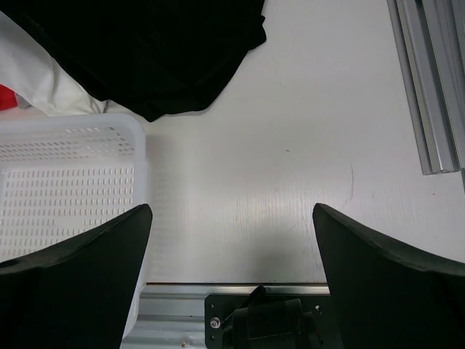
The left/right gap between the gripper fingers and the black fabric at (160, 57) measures 11 centimetres to the left.
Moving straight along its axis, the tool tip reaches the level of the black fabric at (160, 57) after 34 centimetres.
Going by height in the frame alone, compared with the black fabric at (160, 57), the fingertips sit lower.
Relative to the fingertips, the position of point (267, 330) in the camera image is lower.
